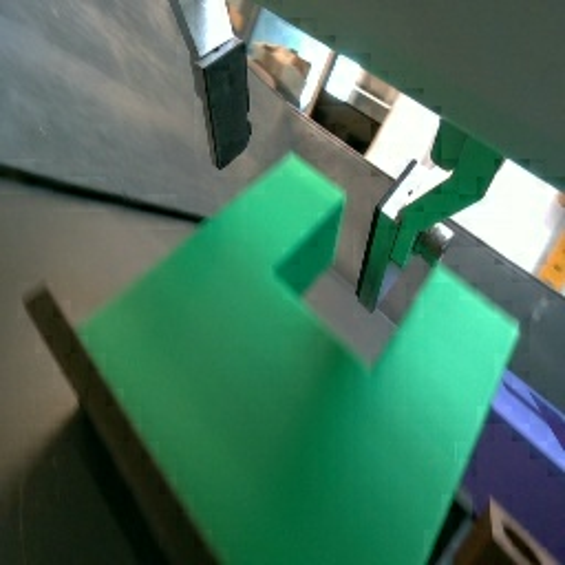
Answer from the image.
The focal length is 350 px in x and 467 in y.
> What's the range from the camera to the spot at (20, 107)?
22.0 centimetres
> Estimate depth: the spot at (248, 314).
10.8 centimetres
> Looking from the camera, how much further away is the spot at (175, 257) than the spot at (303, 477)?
3.4 centimetres
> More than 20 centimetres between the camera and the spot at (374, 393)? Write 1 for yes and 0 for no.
0
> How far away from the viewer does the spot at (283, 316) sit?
10.8 centimetres
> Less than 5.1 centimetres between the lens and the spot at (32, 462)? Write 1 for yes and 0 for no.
0
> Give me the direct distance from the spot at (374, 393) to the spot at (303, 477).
2.7 centimetres
